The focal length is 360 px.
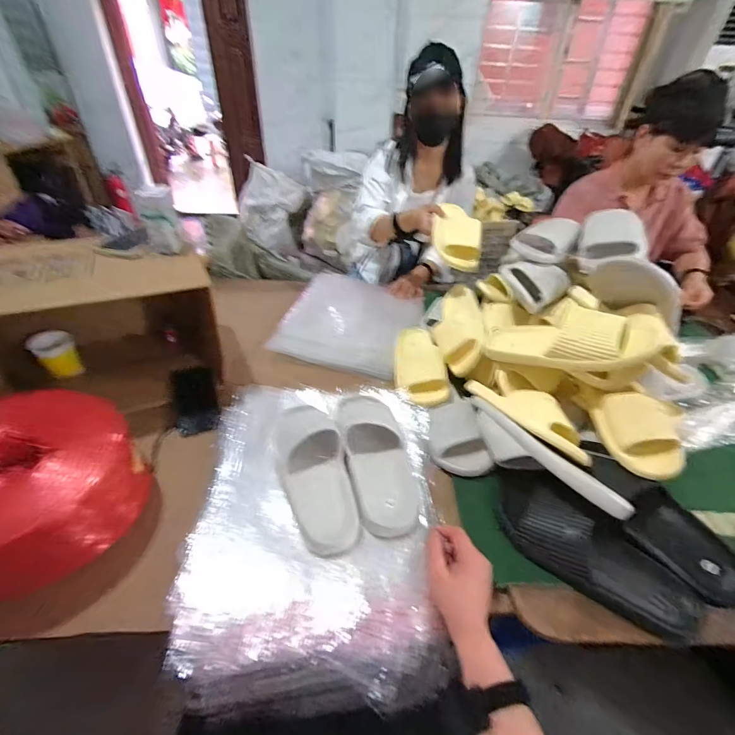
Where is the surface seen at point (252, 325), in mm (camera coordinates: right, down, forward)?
(-421, -153, 1322)

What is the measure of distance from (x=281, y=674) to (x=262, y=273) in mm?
1372

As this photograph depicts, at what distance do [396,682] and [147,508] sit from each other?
425 mm

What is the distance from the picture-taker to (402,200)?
1243 mm

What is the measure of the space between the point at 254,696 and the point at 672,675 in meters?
1.056

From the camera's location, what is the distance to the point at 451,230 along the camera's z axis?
2.899 ft

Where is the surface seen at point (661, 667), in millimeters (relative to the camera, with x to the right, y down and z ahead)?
(729, 743, 898)

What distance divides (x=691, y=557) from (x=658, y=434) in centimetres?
17.3

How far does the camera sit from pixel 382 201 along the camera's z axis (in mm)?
1209

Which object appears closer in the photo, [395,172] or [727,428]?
[727,428]

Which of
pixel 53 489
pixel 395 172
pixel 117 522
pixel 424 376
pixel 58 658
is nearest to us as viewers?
pixel 58 658

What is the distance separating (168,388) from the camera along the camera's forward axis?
75.5 centimetres

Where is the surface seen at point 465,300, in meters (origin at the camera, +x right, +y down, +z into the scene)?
(0.229, -0.157, 0.851)

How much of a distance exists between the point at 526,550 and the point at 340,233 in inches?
91.31

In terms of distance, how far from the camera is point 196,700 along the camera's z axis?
0.410 meters

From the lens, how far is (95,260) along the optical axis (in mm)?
657

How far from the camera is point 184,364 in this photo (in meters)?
0.789

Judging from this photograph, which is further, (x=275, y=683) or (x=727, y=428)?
(x=727, y=428)

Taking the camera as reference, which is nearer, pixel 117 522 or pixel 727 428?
pixel 117 522

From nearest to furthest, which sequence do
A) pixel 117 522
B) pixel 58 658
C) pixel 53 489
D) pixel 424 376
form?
pixel 58 658 < pixel 53 489 < pixel 117 522 < pixel 424 376

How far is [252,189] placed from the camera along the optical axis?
8.419 feet

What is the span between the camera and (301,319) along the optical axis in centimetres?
91.3

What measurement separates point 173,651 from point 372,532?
264 millimetres
